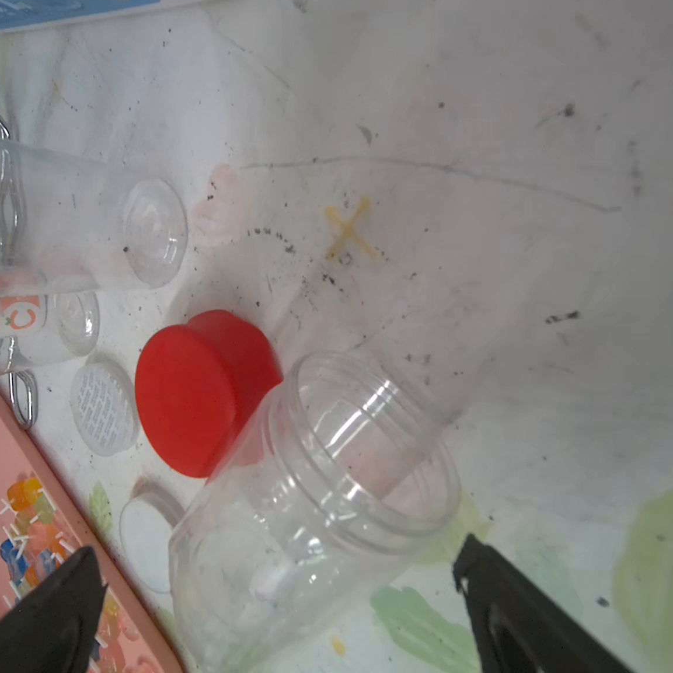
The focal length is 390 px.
In the picture, is the salmon-pink rectangular plastic tray at (20, 523) further left or further right than the red lid at (207, 370)?
left
The salmon-pink rectangular plastic tray at (20, 523) won't move. To reach it, does the red lid at (207, 370) go up or down in the image?
down
would the red lid at (207, 370) travel farther from the camera or closer to it on its way to the salmon-pink rectangular plastic tray at (20, 523)?
farther
